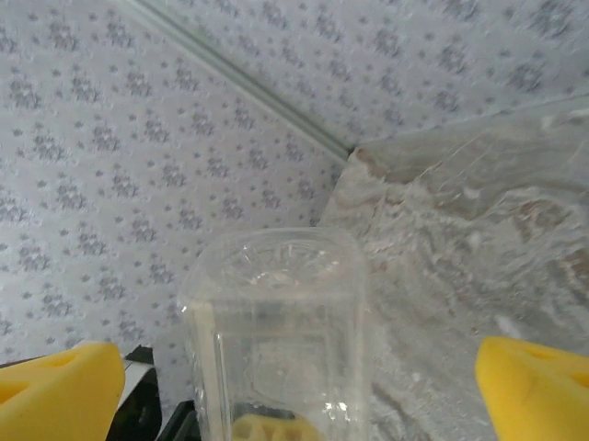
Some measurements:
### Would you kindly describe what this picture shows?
A tilted view shows a transparent container between yellow gripper fingers, with a grey and brown marbled surface and pale walls with a grey floral pattern behind it.

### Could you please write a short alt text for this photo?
A clear plastic container stands near a corner with floral-patterned walls and a marbled surface.

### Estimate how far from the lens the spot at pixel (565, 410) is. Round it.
6 centimetres

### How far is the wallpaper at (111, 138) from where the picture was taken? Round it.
63 centimetres

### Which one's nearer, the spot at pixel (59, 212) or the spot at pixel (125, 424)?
the spot at pixel (125, 424)

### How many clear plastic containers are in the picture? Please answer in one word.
One

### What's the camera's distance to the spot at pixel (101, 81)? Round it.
62 centimetres

